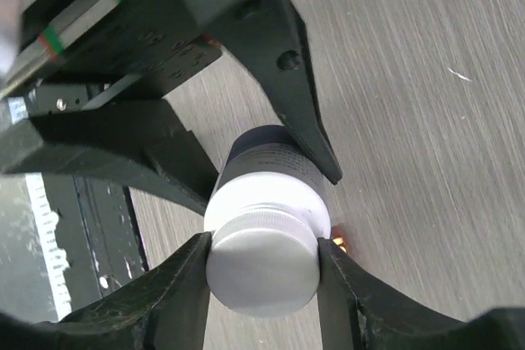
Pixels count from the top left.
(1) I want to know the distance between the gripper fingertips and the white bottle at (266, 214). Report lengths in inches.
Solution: Around 0.9 in
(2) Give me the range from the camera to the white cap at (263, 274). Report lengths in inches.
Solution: Around 5.2 in
